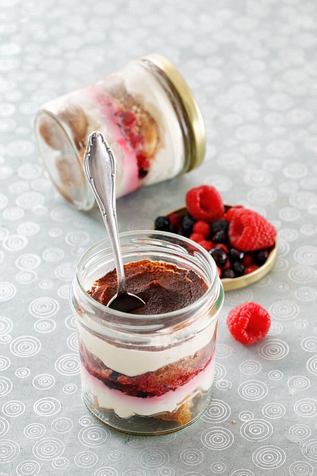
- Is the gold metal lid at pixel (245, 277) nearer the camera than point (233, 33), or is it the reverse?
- the gold metal lid at pixel (245, 277)
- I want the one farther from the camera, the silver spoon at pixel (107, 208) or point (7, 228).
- point (7, 228)
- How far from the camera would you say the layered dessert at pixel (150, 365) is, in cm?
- 51 centimetres
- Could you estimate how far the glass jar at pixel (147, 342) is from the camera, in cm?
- 50 centimetres
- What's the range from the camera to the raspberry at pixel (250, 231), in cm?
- 65 centimetres
